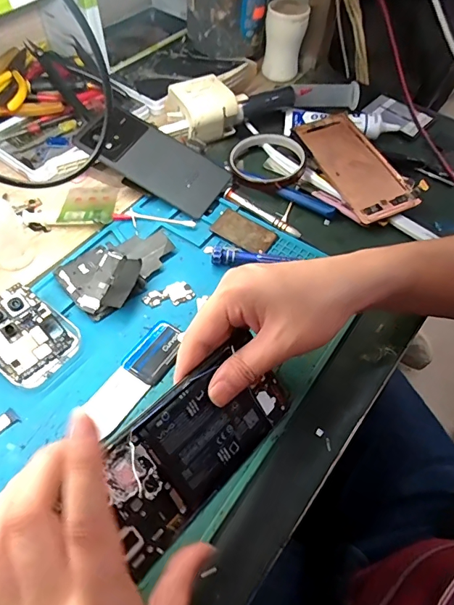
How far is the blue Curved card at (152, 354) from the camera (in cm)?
34.3
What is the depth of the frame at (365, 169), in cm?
46.3
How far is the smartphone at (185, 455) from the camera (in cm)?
26.7
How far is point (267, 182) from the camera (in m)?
0.457
